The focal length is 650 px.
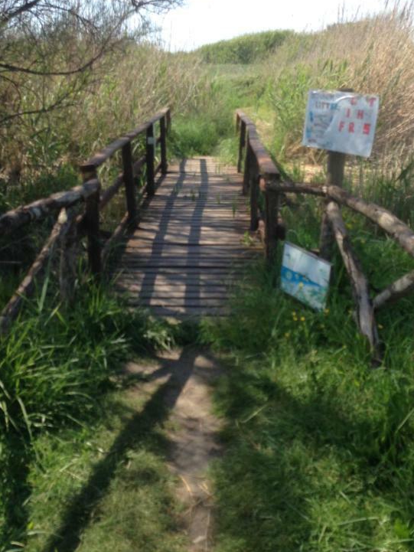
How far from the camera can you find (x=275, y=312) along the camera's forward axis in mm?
3857

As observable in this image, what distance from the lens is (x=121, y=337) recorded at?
12.5 feet

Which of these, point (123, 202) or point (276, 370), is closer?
point (276, 370)

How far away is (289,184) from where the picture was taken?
4.29 m

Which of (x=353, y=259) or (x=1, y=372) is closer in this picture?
(x=1, y=372)

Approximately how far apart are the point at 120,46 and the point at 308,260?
3405 millimetres

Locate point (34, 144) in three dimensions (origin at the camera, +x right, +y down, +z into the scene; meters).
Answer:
(-1.59, -1.22, 5.95)

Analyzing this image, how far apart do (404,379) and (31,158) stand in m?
4.20

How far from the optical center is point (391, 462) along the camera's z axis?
102 inches

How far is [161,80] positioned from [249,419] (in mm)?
8939

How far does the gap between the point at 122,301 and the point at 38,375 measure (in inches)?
49.9

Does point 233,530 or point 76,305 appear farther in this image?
point 76,305

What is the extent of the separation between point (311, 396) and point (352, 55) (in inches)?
258

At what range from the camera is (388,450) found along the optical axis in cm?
260

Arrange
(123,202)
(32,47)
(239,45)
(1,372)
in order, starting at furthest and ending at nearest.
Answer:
1. (239,45)
2. (123,202)
3. (32,47)
4. (1,372)

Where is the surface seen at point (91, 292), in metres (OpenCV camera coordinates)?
(-0.71, 0.10, 3.99)

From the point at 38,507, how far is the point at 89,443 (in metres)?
0.43

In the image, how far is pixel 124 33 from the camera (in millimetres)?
6056

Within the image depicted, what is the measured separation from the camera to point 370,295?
3.85m

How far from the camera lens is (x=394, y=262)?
13.5 ft

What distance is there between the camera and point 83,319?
142 inches

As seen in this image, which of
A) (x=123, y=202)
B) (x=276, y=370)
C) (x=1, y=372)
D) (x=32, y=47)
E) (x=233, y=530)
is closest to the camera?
(x=233, y=530)

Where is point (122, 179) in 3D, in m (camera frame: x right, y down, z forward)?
(-0.77, -0.88, 5.90)
